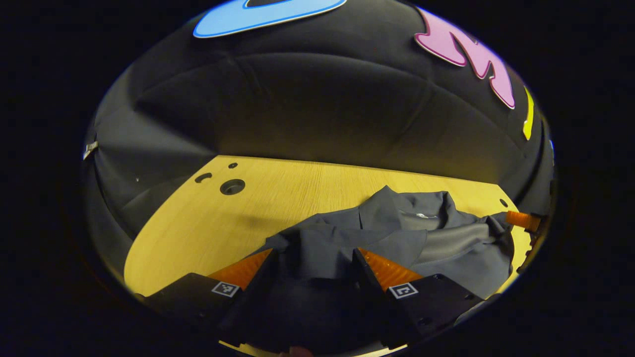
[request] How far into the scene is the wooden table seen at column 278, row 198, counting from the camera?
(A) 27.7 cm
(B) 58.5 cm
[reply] (A)
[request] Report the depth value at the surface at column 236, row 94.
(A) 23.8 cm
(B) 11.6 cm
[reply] (A)
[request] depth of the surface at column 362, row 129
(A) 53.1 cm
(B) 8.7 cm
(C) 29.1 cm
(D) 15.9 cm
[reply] (C)
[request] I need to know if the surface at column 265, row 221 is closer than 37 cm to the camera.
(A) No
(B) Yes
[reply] (B)
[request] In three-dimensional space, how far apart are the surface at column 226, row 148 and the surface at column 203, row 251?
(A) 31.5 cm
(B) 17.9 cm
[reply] (A)
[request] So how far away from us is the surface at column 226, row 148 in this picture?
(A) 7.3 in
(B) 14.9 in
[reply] (B)
